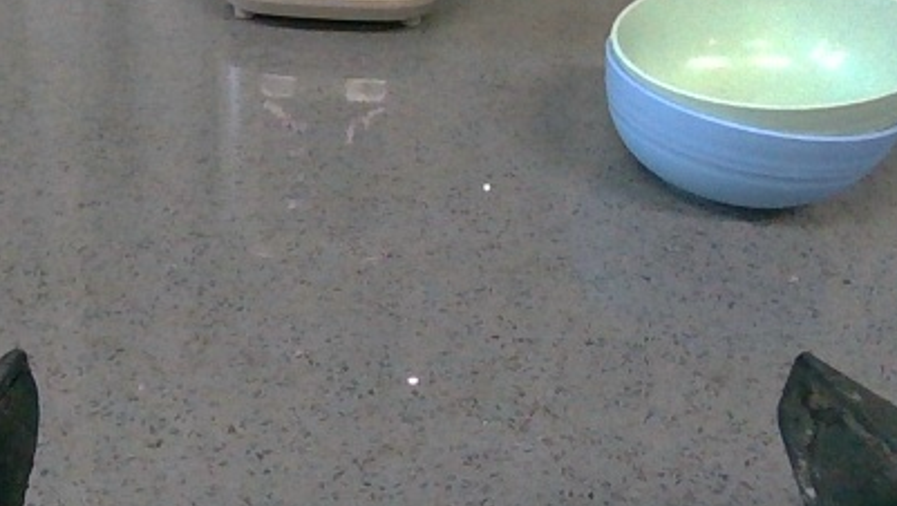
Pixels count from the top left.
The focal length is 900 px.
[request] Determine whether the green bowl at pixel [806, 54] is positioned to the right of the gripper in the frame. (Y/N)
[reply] Y
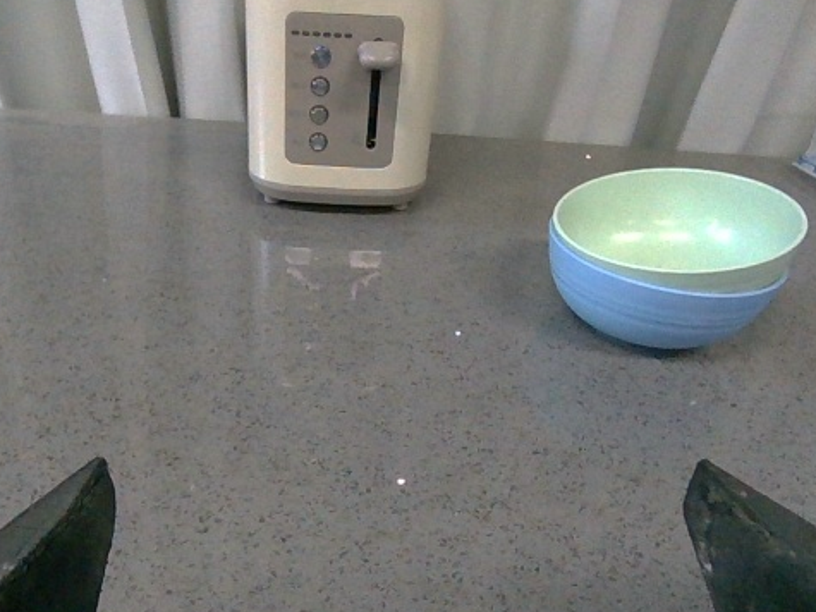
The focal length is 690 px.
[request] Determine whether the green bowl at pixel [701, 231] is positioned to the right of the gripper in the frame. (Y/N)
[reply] Y
